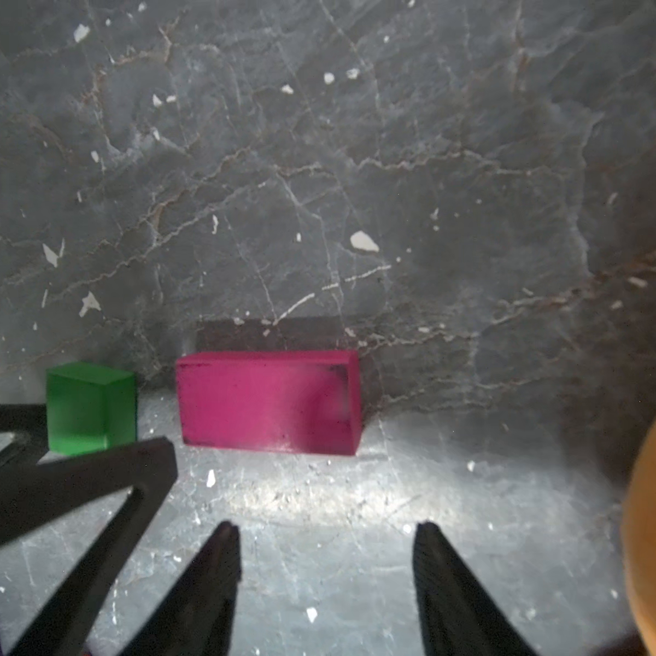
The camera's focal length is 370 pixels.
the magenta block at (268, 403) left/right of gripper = left
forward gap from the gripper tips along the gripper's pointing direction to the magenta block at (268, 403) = 0.031 metres
